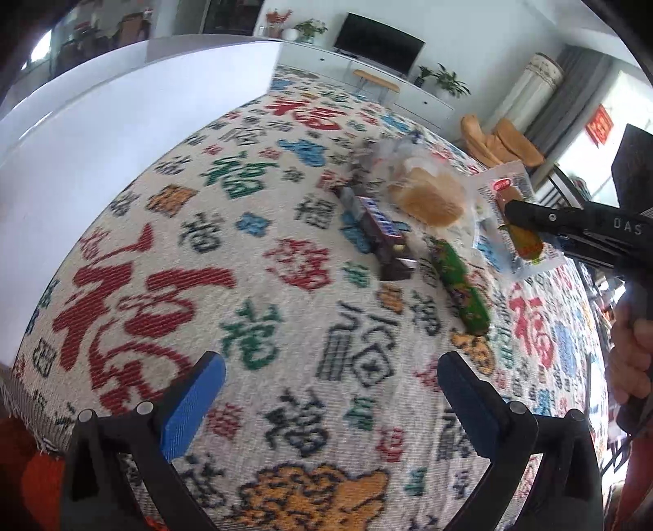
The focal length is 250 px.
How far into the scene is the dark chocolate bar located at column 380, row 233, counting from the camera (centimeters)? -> Roughly 19.2 cm.
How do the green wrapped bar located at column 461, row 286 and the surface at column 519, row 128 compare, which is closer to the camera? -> Pretty sure it's the green wrapped bar located at column 461, row 286.
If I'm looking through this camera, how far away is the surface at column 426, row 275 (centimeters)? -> Maybe 21.0 cm.
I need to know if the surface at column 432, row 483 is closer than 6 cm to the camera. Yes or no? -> no
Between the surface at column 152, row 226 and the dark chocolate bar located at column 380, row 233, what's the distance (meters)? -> Estimated: 0.174 m.
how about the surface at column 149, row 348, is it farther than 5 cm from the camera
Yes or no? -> yes
